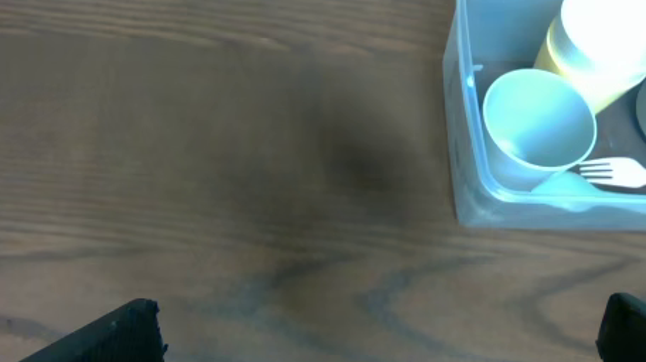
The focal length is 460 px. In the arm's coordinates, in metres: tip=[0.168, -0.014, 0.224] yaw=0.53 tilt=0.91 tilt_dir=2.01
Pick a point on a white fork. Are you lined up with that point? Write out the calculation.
White fork: pixel (618, 171)
Spot straight below the gripper: (329, 359)
Offset right in the picture ≈ 0.227 m
Offset up in the picture ≈ 0.142 m
Picture right, in the arm's axes = (cos(yaw), sin(yaw)) = (cos(0.53), sin(0.53)) = (0.863, 0.506)
Picture up, in the arm's axes = (-sin(yaw), cos(yaw)) = (-0.506, 0.863)
Move = offset right * picture right + offset up * picture up = 0.227 * (0.863, 0.506) + 0.142 * (-0.506, 0.863) = (0.124, 0.237) m
Goal = tip + move = (0.168, -0.014) + (0.124, 0.237) = (0.292, 0.223) m
Length of the move = sqrt(0.124^2 + 0.237^2) = 0.267 m
Lined up (within 0.02 m)? 0.267 >= 0.02, so no
